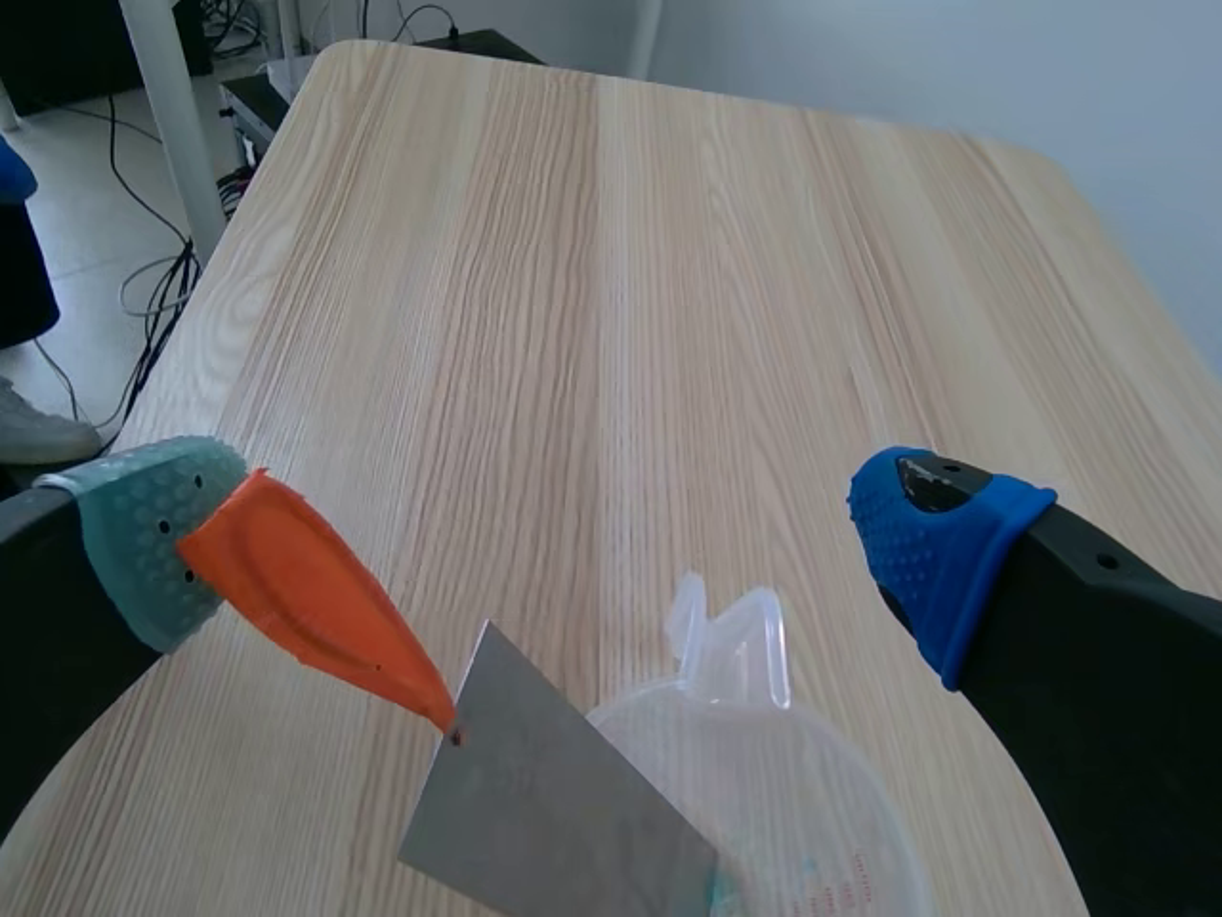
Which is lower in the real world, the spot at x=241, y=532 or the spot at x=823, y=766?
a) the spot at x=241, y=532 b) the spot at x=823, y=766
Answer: b)
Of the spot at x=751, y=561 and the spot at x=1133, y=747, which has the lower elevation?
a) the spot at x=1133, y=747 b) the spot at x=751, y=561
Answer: b)
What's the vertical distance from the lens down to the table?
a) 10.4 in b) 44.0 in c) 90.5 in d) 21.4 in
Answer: a)
